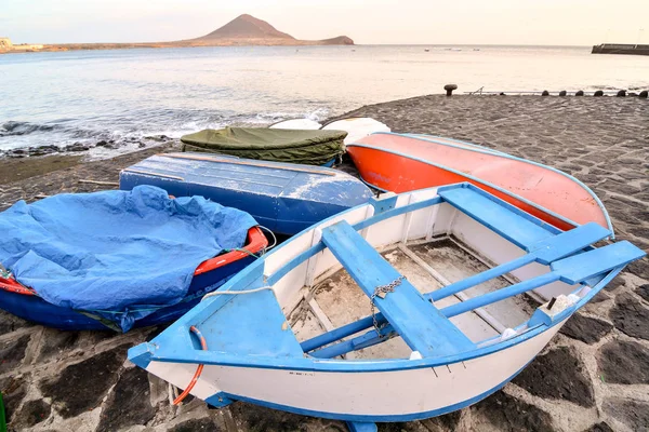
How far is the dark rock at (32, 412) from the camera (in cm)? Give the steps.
Edge pixels: (8, 425), (50, 404)
True size: about 35.6 cm
Apparent size = sqrt((50 - 8)^2 + (425 - 404)^2) = 47 px
Focal length: about 310 px
Depth = focal length * true size / apparent size = 310 * 35.6 / 47 = 234.8 cm
